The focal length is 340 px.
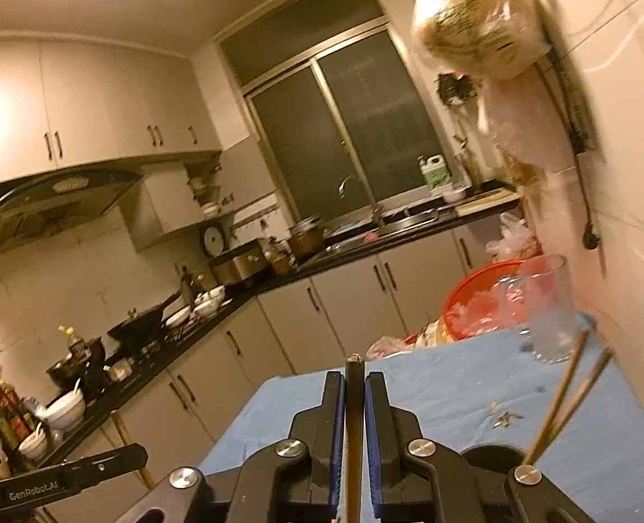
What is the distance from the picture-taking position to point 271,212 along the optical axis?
230.0 centimetres

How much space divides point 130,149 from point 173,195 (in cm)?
41.4

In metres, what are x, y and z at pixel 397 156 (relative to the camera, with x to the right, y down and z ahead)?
(0.461, -0.665, 2.043)

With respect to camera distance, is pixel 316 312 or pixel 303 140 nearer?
pixel 316 312

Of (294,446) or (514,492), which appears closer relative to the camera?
(514,492)

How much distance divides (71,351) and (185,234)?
1.341 m

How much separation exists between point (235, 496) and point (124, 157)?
1804 mm

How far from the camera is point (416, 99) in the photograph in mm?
1905

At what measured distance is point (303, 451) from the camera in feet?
0.253

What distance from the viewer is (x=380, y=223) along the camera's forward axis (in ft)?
6.288

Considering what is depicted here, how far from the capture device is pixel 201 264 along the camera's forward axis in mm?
2262

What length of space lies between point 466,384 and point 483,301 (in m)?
0.301

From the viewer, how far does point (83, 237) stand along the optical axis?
151.2cm

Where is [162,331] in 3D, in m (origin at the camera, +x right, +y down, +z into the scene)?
(-0.787, 0.324, 1.527)

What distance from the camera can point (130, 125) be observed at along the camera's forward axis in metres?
1.542

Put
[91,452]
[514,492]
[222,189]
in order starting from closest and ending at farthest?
1. [514,492]
2. [91,452]
3. [222,189]

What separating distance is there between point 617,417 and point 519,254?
38.60 inches

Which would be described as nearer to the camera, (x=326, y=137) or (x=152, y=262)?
(x=152, y=262)

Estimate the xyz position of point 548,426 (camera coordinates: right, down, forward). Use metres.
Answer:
(0.151, 0.108, 0.173)

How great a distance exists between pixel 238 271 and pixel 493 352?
1.485m

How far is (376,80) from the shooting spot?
1946 mm

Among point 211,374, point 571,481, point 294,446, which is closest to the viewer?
point 294,446

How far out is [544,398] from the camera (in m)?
0.359
